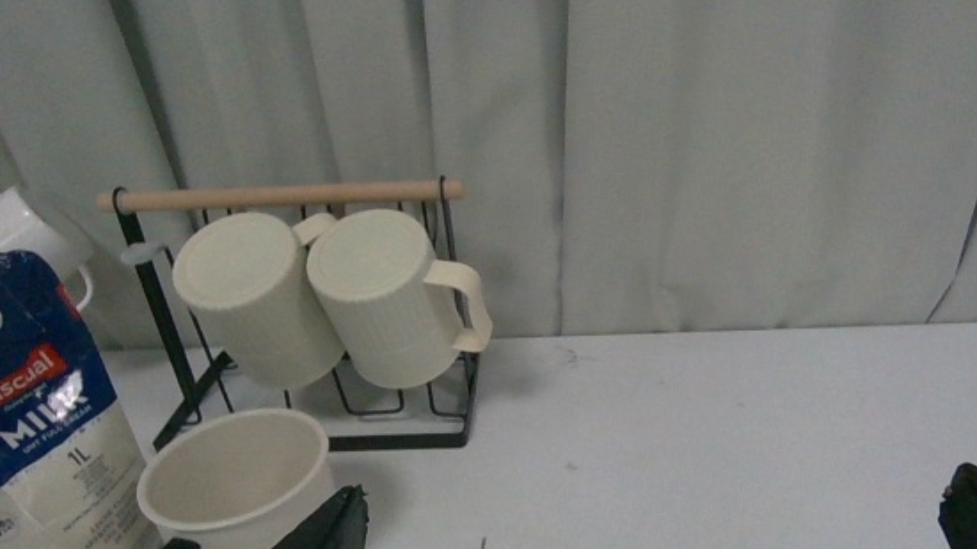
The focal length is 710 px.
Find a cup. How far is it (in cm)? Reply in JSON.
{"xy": [231, 491], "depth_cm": 41.8}
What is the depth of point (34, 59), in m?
0.473
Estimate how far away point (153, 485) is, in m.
0.360
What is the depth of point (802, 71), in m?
0.497
